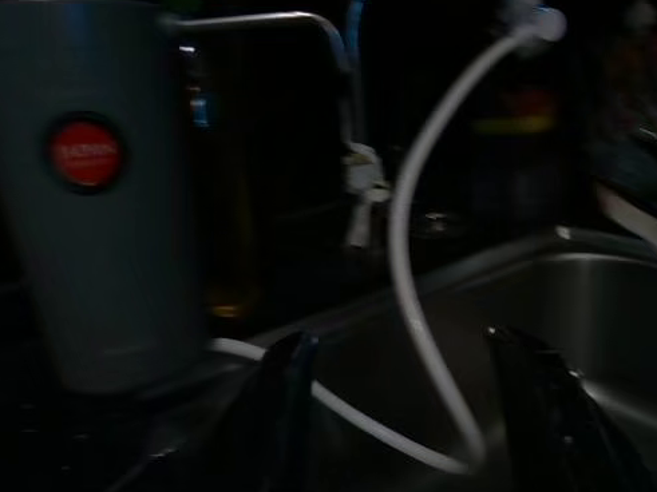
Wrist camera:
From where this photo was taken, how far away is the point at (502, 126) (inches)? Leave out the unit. 24
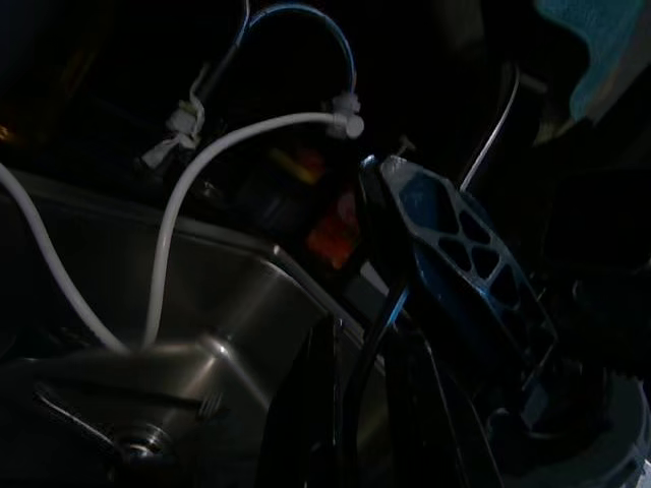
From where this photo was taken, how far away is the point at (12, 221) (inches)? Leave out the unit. 14
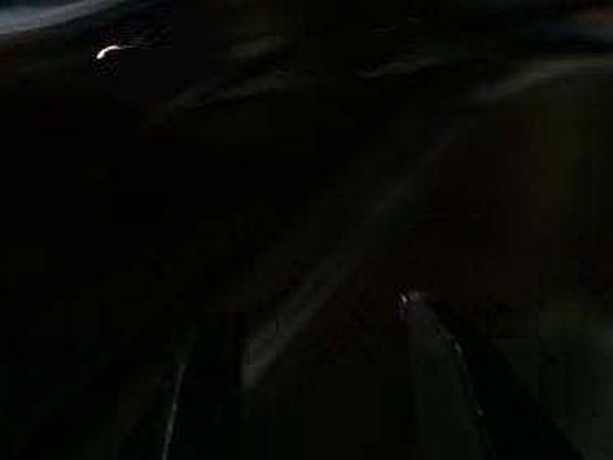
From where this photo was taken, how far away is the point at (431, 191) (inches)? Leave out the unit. 12
